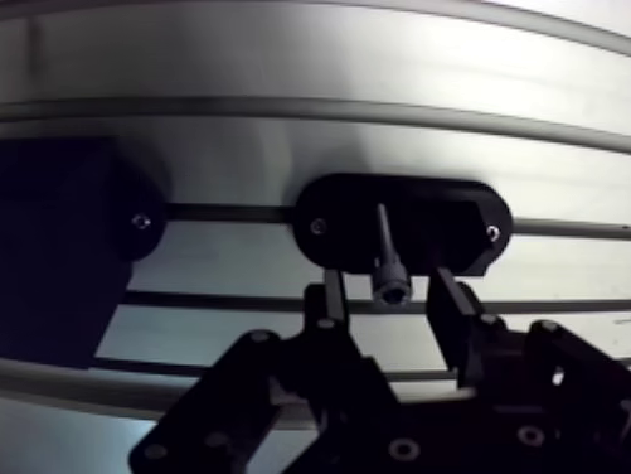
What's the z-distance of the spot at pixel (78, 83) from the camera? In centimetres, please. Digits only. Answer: 18.7
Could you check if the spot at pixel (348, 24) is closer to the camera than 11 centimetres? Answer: no
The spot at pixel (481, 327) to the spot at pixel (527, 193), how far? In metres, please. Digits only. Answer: 0.113
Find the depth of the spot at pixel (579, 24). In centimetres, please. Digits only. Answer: 18.4
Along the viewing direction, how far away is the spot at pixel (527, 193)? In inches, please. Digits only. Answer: 8.7
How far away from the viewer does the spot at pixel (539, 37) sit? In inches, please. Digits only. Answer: 7.3
